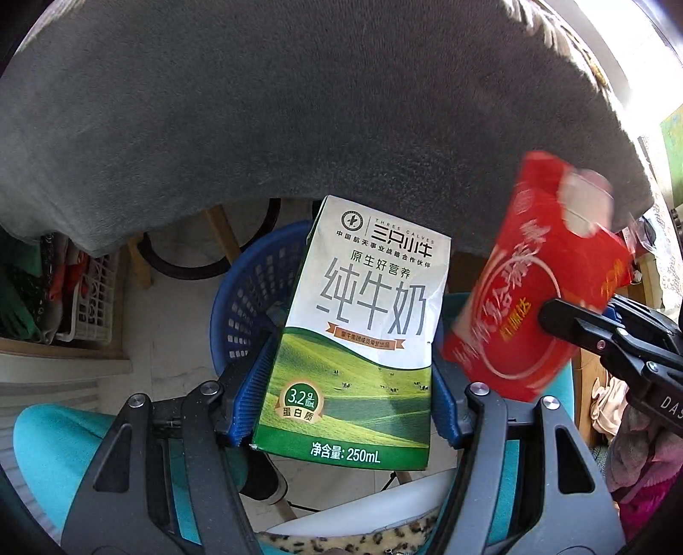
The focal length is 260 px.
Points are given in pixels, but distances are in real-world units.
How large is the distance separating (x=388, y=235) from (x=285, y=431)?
8.1cm

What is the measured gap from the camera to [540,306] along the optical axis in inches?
3.77

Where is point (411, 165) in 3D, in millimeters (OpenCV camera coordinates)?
(47, -71, 164)

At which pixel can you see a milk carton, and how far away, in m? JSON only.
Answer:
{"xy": [363, 333], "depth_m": 0.089}

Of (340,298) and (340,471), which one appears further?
(340,471)

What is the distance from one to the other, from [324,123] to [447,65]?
0.071 metres

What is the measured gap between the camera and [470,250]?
258mm

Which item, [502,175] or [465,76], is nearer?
[465,76]

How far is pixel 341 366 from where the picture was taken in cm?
8.3

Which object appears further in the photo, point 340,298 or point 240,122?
point 240,122

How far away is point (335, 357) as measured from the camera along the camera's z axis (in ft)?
0.273

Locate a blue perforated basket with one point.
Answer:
(243, 308)

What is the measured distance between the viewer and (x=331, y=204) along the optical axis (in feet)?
0.340

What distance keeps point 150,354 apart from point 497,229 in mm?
733

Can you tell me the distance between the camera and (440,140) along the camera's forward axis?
0.448 ft

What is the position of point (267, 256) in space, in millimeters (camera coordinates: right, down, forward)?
(-83, -15, 286)

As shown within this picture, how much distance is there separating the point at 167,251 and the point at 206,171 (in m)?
0.561

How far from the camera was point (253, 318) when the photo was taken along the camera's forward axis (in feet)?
1.278

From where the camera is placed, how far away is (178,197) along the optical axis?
0.527 ft
